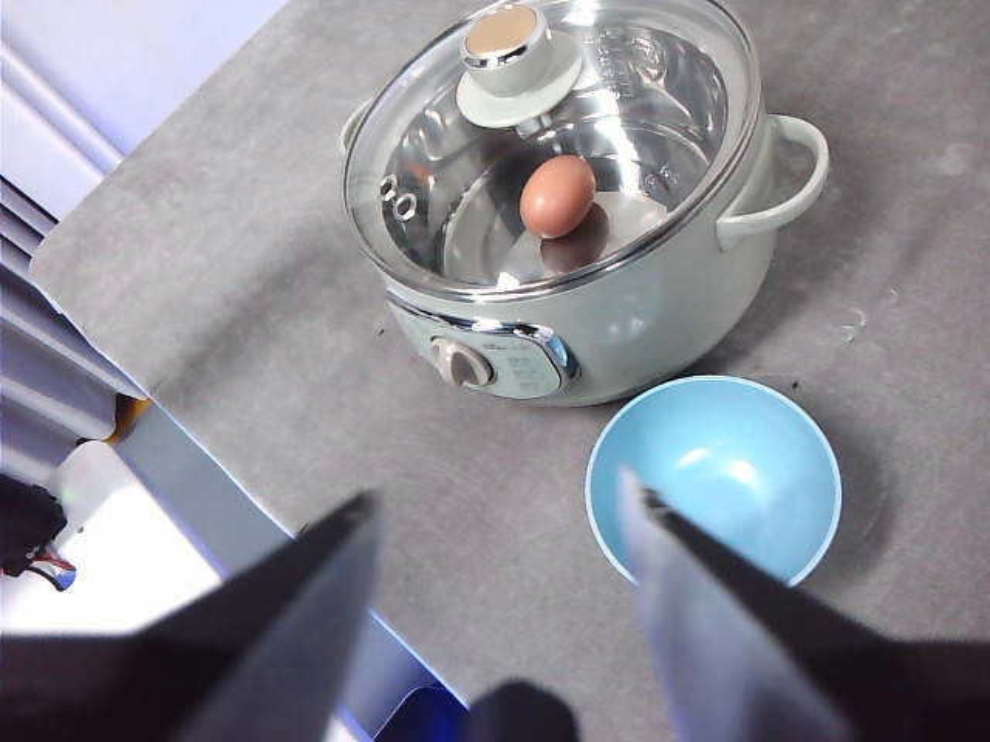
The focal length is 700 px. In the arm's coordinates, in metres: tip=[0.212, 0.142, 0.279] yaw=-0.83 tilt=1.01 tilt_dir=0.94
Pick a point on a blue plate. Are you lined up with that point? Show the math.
Blue plate: at (715, 479)
Where the gripper would land if lowered straight down: (658, 720)
Offset right in the picture ≈ 0.047 m
Offset up in the picture ≈ 0.115 m
Picture right, in the arm's axes = (cos(yaw), sin(yaw)) = (cos(-0.83), sin(-0.83)) = (0.675, -0.738)
Picture up, in the arm's axes = (-sin(yaw), cos(yaw)) = (0.738, 0.675)
Move = offset right · picture right + offset up · picture up = 0.047 · (0.675, -0.738) + 0.115 · (0.738, 0.675) = (0.117, 0.043) m
Target = tip + move = (0.212, 0.142) + (0.117, 0.043) = (0.329, 0.185) m
Distance to move = √(0.117² + 0.043²) = 0.125 m
Lined up (within 0.02 m)? 0.125 ≥ 0.02, so no
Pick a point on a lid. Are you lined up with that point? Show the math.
Lid: at (650, 95)
Where the gripper would land if lowered straight down: (658, 720)
Offset right in the picture ≈ 0.045 m
Offset up in the picture ≈ 0.322 m
Picture right, in the arm's axes = (cos(yaw), sin(yaw)) = (cos(-0.83), sin(-0.83)) = (0.675, -0.738)
Picture up, in the arm's axes = (-sin(yaw), cos(yaw)) = (0.738, 0.675)
Move = offset right · picture right + offset up · picture up = 0.045 · (0.675, -0.738) + 0.322 · (0.738, 0.675) = (0.268, 0.184) m
Target = tip + move = (0.212, 0.142) + (0.268, 0.184) = (0.480, 0.326) m
Distance to move = √(0.268² + 0.184²) = 0.325 m
Lined up (within 0.02 m)? 0.325 ≥ 0.02, so no
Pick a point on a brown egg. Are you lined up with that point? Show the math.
Brown egg: at (557, 194)
Where the gripper would land if lowered straight down: (658, 720)
Offset right in the picture ≈ -0.017 m
Offset up in the picture ≈ 0.276 m
Picture right, in the arm's axes = (cos(yaw), sin(yaw)) = (cos(-0.83), sin(-0.83)) = (0.675, -0.738)
Picture up, in the arm's axes = (-sin(yaw), cos(yaw)) = (0.738, 0.675)
Move = offset right · picture right + offset up · picture up = -0.017 · (0.675, -0.738) + 0.276 · (0.738, 0.675) = (0.192, 0.199) m
Target = tip + move = (0.212, 0.142) + (0.192, 0.199) = (0.404, 0.341) m
Distance to move = √(0.192² + 0.199²) = 0.277 m
Lined up (within 0.02 m)? 0.277 ≥ 0.02, so no
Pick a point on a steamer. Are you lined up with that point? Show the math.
Steamer: at (650, 308)
Where the gripper would land if lowered straight down: (658, 720)
Offset right in the picture ≈ 0.028 m
Offset up in the picture ≈ 0.167 m
Picture right, in the arm's axes = (cos(yaw), sin(yaw)) = (cos(-0.83), sin(-0.83)) = (0.675, -0.738)
Picture up, in the arm's axes = (-sin(yaw), cos(yaw)) = (0.738, 0.675)
Move = offset right · picture right + offset up · picture up = 0.028 · (0.675, -0.738) + 0.167 · (0.738, 0.675) = (0.142, 0.092) m
Target = tip + move = (0.212, 0.142) + (0.142, 0.092) = (0.354, 0.234) m
Distance to move = √(0.142² + 0.092²) = 0.169 m
Lined up (within 0.02 m)? 0.169 ≥ 0.02, so no
